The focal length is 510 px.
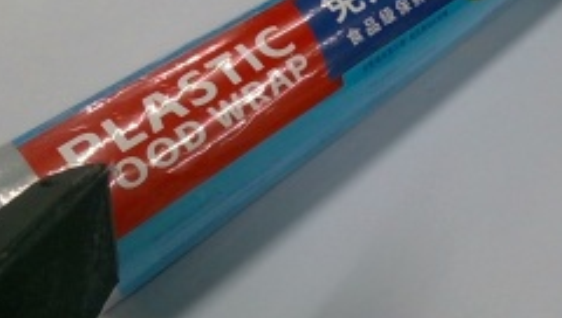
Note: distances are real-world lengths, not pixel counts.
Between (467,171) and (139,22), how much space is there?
197 mm

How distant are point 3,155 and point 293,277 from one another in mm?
96

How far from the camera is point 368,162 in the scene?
0.201 meters

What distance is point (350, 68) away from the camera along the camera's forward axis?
18.2 centimetres

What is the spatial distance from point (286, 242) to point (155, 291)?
0.156 feet

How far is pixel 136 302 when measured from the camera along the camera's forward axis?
0.172m

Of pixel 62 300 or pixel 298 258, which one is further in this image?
pixel 298 258

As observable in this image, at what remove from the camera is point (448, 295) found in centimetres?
16.1

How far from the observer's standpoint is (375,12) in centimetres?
18.6

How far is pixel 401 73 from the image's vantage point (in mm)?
199

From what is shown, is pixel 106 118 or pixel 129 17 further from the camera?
pixel 129 17

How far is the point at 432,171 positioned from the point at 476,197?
0.019 meters

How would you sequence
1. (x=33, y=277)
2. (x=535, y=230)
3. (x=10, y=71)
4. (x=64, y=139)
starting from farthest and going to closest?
(x=10, y=71) → (x=535, y=230) → (x=64, y=139) → (x=33, y=277)

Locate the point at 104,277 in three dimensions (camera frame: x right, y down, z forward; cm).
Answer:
(-3.1, 2.1, 9.1)

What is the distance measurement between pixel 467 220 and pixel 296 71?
0.262ft

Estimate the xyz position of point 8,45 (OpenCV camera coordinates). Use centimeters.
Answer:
(-15.2, -6.4, 28.6)

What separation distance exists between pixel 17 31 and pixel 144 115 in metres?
0.188

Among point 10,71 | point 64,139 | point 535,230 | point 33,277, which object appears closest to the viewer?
point 33,277

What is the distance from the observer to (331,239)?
18.0cm

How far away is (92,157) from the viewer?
14.7cm

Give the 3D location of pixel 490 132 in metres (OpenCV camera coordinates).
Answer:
(0.086, -0.011, 0.205)

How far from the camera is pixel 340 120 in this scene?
0.618 ft

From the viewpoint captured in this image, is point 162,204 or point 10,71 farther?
point 10,71
